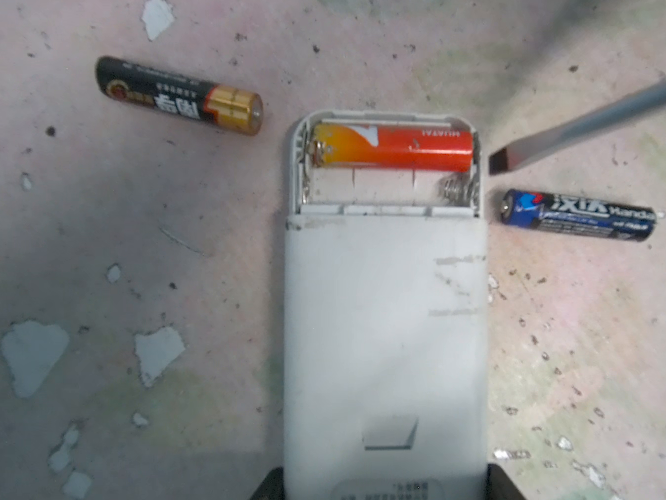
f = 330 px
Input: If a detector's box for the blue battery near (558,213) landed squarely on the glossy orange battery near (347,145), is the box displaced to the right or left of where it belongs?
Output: left
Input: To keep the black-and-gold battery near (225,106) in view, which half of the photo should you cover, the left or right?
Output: right
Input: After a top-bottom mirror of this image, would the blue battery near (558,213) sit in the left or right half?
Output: right
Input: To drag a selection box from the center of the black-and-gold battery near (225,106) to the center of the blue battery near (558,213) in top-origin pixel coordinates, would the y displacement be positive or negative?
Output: positive
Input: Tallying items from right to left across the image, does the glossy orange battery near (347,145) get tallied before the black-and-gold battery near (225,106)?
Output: yes
